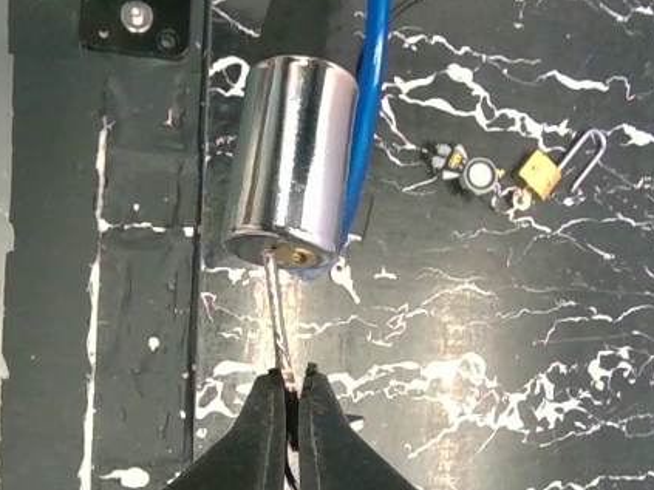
* **the surface at column 441, row 479 depth (from camera):** 49.1 cm
* **the surface at column 527, row 453 camera range:** 51.3 cm
* **the surface at column 228, row 322 camera depth:** 45.2 cm
